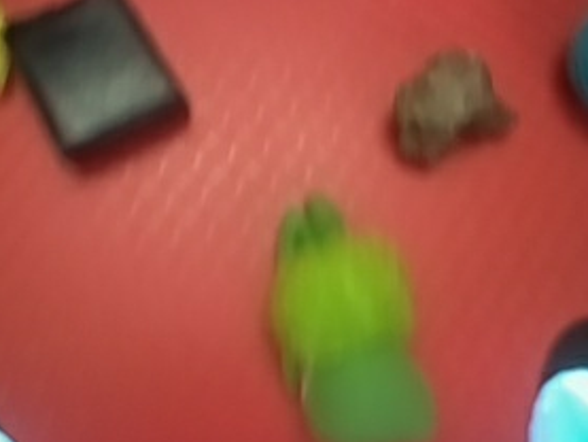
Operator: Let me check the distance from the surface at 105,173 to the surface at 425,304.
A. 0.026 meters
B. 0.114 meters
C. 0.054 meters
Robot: B
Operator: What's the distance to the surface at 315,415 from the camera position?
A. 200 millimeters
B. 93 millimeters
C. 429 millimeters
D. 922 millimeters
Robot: A
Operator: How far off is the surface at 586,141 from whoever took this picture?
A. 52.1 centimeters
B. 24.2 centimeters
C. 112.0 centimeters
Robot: B
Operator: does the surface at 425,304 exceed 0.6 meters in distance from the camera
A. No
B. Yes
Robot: A
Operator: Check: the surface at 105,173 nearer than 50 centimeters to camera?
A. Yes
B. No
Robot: A
